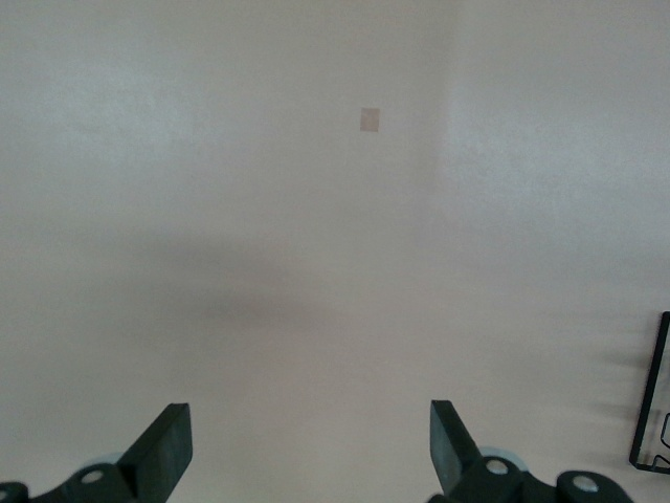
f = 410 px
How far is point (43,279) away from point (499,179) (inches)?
Around 26.0 inches.
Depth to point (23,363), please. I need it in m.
Around 0.609 metres.
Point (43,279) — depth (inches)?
Around 23.2 inches.
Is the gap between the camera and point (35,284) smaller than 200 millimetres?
No.
